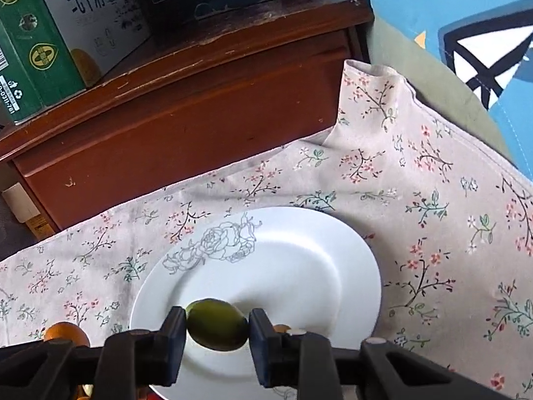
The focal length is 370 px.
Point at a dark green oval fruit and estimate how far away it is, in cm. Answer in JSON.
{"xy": [217, 329], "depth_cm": 13.6}
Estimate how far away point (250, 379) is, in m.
0.230
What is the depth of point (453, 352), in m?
0.190
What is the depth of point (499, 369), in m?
0.166
